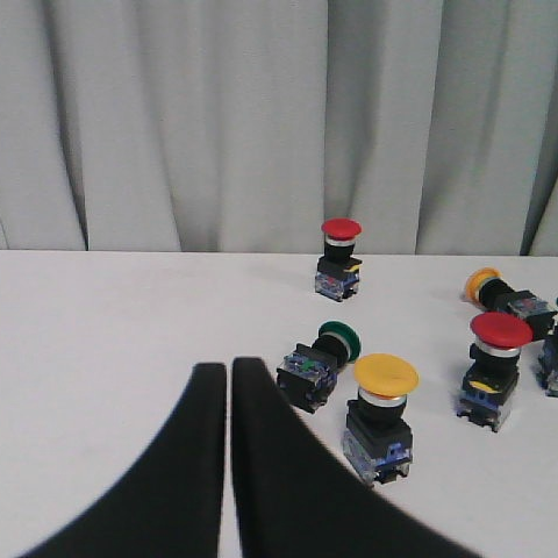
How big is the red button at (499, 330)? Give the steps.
Actual size: about 3.9 cm
Edge pixels: (472, 330), (531, 330)
Apparent size = 531 - 472 = 59 px
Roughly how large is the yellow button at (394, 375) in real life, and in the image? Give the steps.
Actual size: about 3.6 cm
Edge pixels: (355, 375), (417, 375)
Apparent size = 417 - 355 = 62 px
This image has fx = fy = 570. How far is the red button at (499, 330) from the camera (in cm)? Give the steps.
Distance from the camera = focal length * actual size / apparent size = 570 * 3.9 / 59 = 37.7 cm
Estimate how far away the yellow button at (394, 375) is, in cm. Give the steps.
Distance from the camera = focal length * actual size / apparent size = 570 * 3.6 / 62 = 33.1 cm
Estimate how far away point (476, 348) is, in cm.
39.9
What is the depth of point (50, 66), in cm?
60.6
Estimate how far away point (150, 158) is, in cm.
63.4
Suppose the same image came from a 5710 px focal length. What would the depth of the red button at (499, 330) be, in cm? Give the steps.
Distance from the camera = focal length * actual size / apparent size = 5710 * 3.9 / 59 = 377.4 cm
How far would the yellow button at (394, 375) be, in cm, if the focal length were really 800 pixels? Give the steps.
Distance from the camera = focal length * actual size / apparent size = 800 * 3.6 / 62 = 46.5 cm
